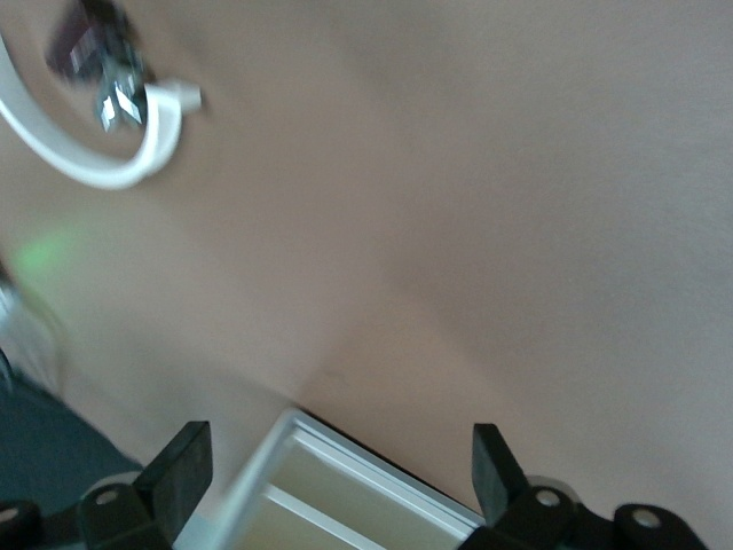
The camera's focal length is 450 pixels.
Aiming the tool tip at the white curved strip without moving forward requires 12 centimetres left and 17 centimetres up.
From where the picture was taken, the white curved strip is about 29 centimetres away.
